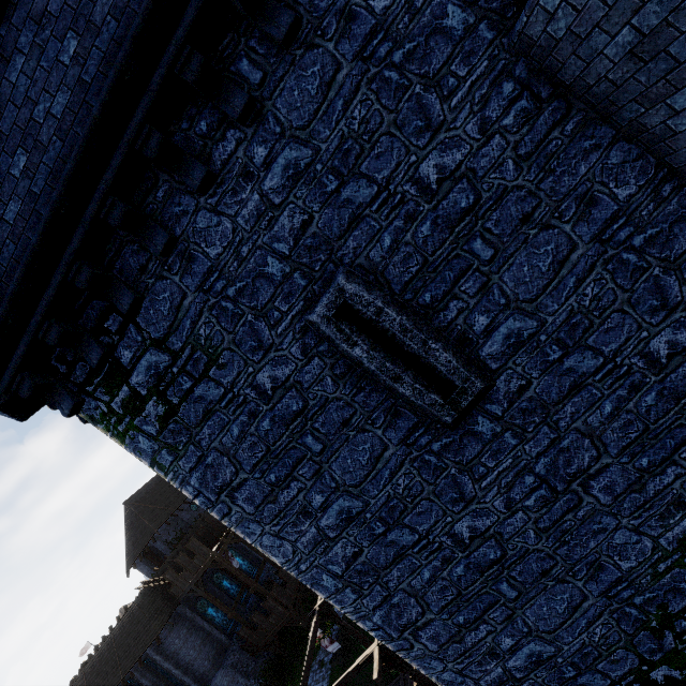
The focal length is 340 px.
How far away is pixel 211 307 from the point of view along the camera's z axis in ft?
15.9

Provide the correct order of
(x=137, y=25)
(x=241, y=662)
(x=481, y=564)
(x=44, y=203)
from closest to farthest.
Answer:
(x=137, y=25) → (x=44, y=203) → (x=481, y=564) → (x=241, y=662)

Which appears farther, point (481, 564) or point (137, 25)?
point (481, 564)

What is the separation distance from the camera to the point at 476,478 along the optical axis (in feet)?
15.8

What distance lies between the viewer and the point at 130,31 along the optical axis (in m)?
3.83

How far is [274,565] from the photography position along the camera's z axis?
3133 centimetres

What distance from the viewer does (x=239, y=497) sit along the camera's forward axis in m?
5.36

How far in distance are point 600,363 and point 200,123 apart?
19.6 ft

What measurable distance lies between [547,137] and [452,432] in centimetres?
379

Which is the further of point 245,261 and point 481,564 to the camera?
point 481,564

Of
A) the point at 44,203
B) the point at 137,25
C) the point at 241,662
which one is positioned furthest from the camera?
the point at 241,662

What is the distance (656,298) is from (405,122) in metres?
3.69

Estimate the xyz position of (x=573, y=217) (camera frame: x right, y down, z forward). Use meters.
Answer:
(2.75, -1.50, 4.08)

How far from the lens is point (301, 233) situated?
4.52m

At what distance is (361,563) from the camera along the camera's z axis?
529 centimetres

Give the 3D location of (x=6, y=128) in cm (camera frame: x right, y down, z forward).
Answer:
(-418, -267, 426)

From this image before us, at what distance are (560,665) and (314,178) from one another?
7896 mm

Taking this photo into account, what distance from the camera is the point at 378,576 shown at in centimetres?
530

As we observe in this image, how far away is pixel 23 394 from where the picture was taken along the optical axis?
5.10 metres

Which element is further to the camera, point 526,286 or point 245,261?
point 245,261

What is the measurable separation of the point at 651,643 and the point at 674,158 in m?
6.49

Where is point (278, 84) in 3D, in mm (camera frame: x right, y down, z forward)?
(-799, -3190, 4227)

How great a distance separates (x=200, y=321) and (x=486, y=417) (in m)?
4.20
